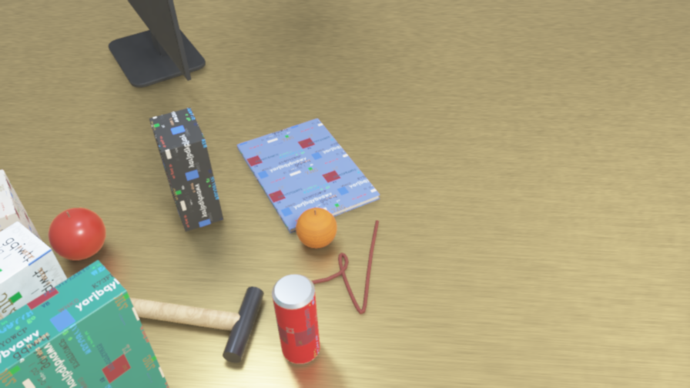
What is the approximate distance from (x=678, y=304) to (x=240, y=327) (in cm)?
62.5

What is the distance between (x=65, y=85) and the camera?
1.33 metres

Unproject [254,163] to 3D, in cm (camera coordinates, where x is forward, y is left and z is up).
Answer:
(111.9, 16.4, 5.5)

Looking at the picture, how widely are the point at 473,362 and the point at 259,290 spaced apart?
316mm

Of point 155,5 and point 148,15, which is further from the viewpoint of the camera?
point 148,15

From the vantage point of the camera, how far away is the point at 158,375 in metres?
0.75

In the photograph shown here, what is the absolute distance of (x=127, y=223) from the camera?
3.384ft

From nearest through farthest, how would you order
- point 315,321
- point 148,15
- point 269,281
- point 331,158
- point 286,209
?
1. point 315,321
2. point 269,281
3. point 286,209
4. point 331,158
5. point 148,15

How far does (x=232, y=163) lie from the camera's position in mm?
1135

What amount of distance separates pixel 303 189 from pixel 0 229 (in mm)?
460

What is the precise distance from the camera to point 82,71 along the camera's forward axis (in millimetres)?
1373

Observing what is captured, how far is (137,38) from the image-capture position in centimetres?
145.3

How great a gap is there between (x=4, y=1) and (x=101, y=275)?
4.274 feet

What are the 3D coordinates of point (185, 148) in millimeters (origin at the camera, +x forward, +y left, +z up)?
(909, 235, 66)

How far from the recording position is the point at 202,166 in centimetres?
94.3

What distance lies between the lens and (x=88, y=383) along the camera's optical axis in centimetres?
66.8

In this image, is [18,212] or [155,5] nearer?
[18,212]
